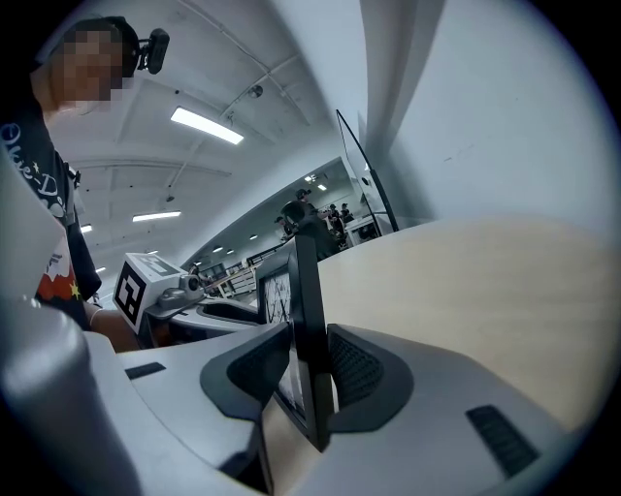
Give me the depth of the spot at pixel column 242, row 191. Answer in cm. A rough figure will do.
366 cm

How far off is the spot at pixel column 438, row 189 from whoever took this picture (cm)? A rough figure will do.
66 cm

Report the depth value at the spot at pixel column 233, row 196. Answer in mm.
3754 mm

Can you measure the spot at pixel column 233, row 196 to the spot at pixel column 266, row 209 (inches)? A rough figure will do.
41 in

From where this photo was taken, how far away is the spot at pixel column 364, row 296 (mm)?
303 mm

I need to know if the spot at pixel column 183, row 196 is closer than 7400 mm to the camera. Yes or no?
yes

